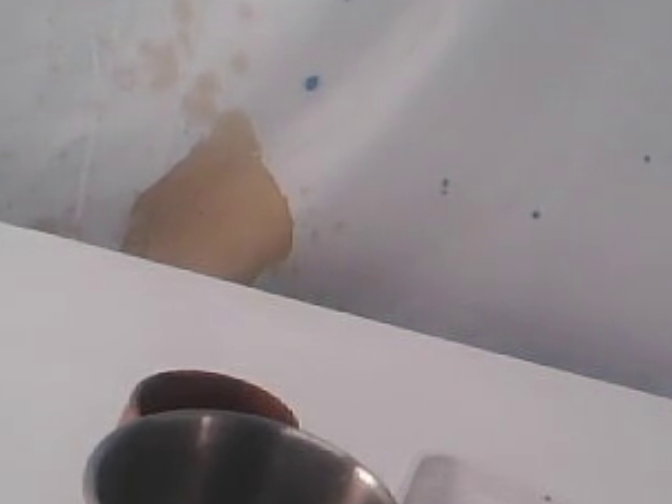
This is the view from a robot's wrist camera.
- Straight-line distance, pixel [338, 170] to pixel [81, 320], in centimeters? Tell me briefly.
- Around 23.4 centimeters.
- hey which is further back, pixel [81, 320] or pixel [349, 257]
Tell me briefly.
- Looks like pixel [349, 257].
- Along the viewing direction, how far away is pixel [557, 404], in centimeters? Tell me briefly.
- Depth: 72.1 centimeters.
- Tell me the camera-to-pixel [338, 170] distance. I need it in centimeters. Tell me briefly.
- Looks like 79.4 centimeters.
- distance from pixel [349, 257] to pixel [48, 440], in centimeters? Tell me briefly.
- Somewhere around 33.9 centimeters.
